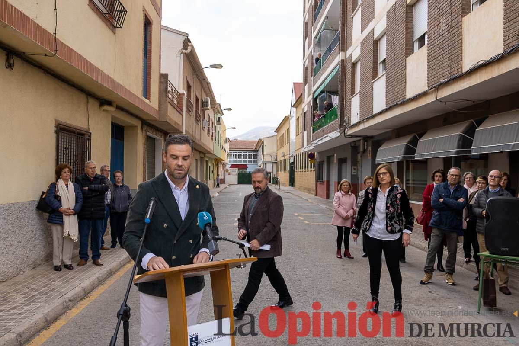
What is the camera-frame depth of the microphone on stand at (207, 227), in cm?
245.1
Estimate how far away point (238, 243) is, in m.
2.99
